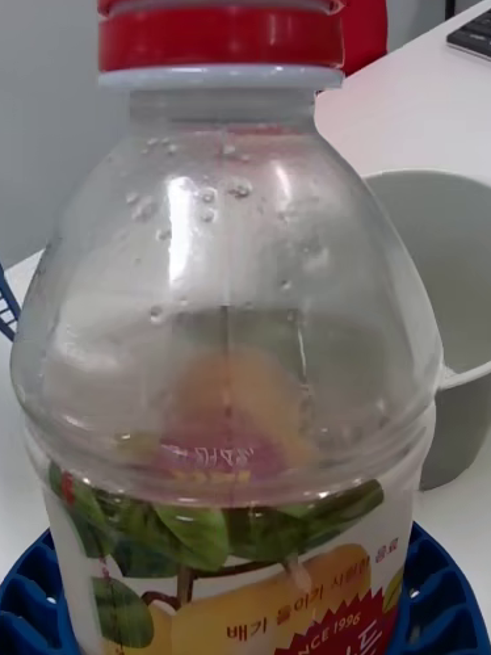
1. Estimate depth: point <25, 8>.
Close to 4 ft.
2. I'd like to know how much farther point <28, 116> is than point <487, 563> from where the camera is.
Estimated 3 ft.
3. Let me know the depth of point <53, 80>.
Maybe 4 ft.
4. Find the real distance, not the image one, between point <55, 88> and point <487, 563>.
Roughly 5 ft in a straight line.
